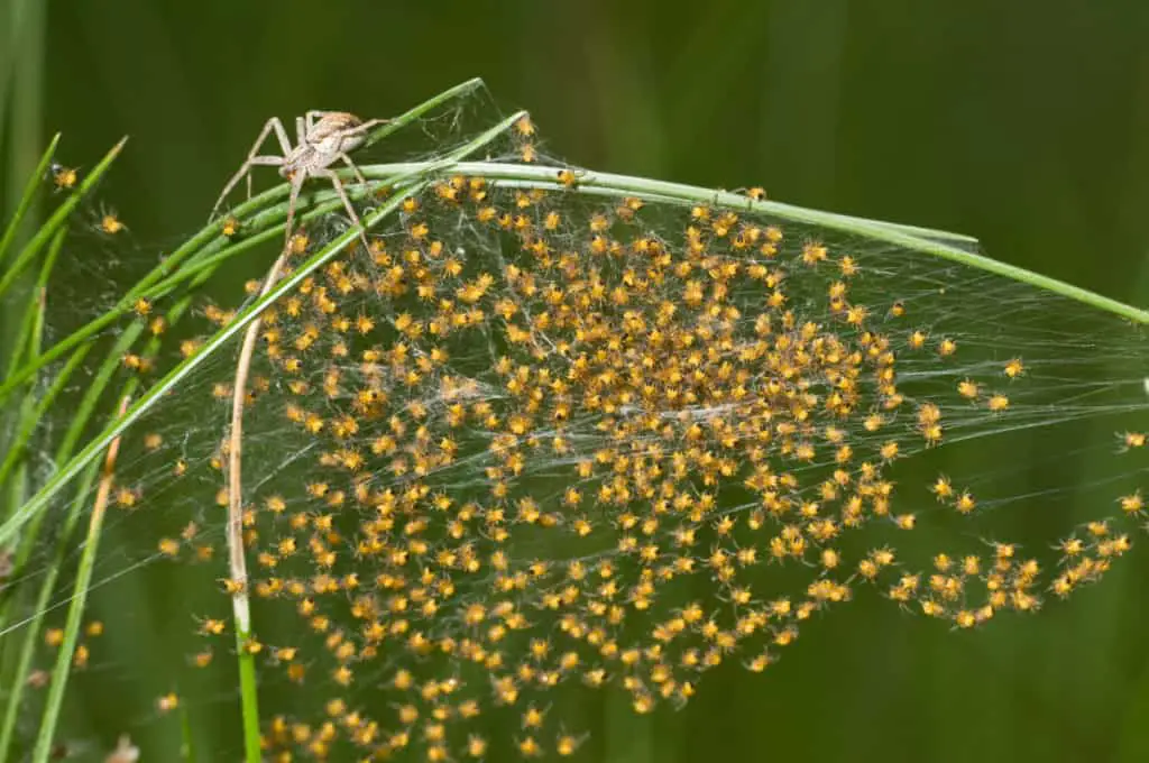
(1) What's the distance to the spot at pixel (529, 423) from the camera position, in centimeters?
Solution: It's 17.1 centimeters away.
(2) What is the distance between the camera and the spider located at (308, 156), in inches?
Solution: Approximately 6.4 inches.
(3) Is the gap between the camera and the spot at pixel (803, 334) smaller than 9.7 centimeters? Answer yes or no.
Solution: No.
